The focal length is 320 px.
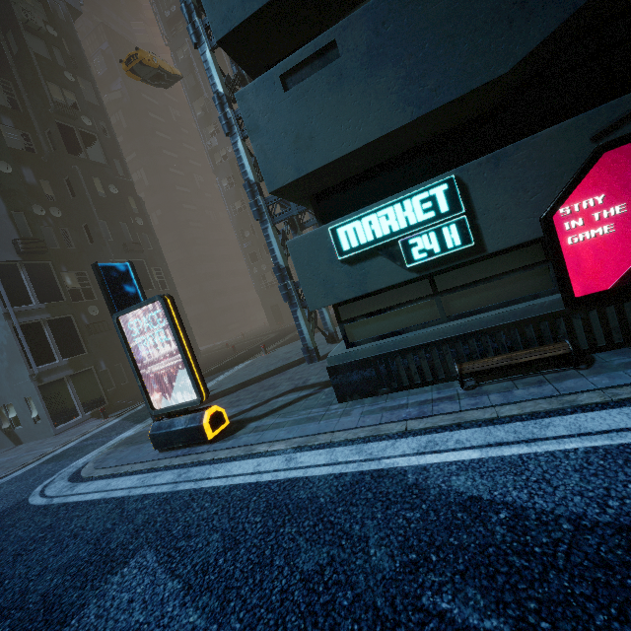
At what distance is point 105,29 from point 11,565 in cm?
6893

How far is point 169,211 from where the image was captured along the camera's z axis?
4944cm

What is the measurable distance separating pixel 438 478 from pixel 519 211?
419cm

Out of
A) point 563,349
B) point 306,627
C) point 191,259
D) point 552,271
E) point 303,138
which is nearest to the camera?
point 306,627

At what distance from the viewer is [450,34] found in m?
4.85

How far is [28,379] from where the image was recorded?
1457 centimetres

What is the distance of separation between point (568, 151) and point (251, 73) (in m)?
6.54

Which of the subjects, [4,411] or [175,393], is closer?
[175,393]

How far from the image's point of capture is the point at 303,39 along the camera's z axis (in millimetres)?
6742

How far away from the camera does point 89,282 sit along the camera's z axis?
20.0 meters

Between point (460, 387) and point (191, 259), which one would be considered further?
point (191, 259)

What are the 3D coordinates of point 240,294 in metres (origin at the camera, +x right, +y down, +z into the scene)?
(-14.15, -3.98, 59.19)

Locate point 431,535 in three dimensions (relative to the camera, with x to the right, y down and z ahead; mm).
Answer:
(1040, 1978, 2832)

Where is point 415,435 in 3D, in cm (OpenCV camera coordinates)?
(145, 174, 457)

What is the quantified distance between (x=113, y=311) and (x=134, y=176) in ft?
163

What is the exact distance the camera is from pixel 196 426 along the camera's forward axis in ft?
22.3

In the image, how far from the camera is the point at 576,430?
351cm

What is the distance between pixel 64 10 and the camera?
24094mm

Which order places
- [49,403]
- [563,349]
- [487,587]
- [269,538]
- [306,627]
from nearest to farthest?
1. [487,587]
2. [306,627]
3. [269,538]
4. [563,349]
5. [49,403]

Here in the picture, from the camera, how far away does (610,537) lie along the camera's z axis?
2309 mm

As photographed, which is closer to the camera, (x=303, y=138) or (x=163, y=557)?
(x=163, y=557)

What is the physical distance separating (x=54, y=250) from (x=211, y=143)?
23973 mm

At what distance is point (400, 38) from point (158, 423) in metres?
8.94
